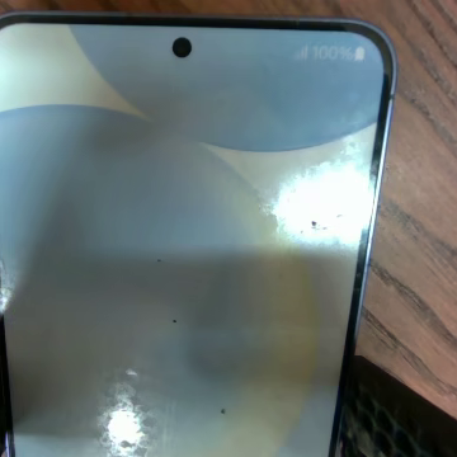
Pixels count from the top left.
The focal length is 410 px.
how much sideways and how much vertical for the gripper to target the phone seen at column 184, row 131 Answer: 0 cm right and 6 cm up.
